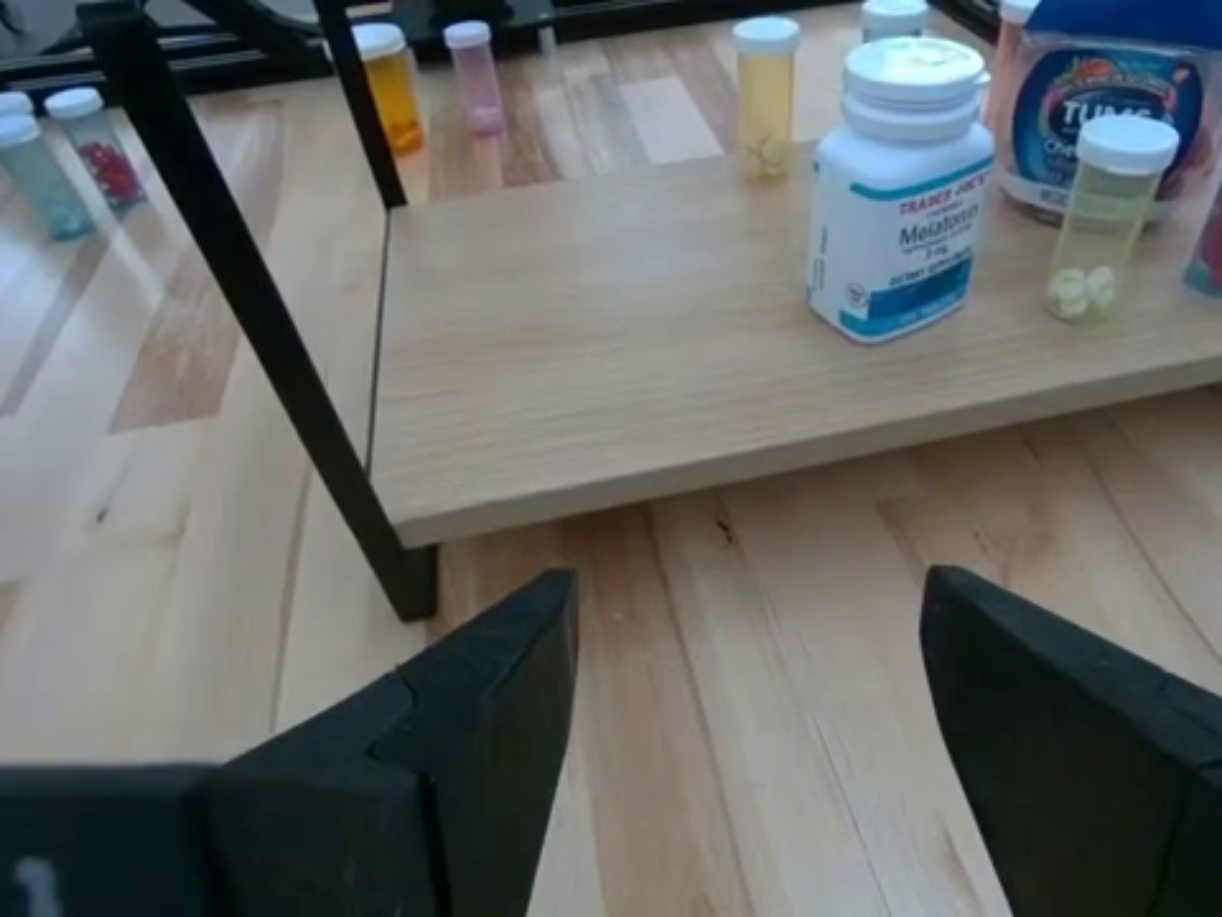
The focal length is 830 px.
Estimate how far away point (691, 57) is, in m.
0.608
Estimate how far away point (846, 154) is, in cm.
24.3
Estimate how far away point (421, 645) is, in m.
0.258
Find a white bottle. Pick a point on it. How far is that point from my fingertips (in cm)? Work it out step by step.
Where the fingertips would meet: at (764, 601), depth ~ 10.9 cm
White bottle: at (907, 154), depth ~ 23.6 cm
Forward = object depth - fingertip depth = 23.6 - 10.9 = 12.7 cm
Right of the fingertips ~ 5.3 cm
Down from the fingertips ~ -10.6 cm
Straight-line distance = sqrt(forward**2 + right**2 + down**2) = sqrt(12.7**2 + 5.3**2 + (-10.6)**2) = 17.4 cm
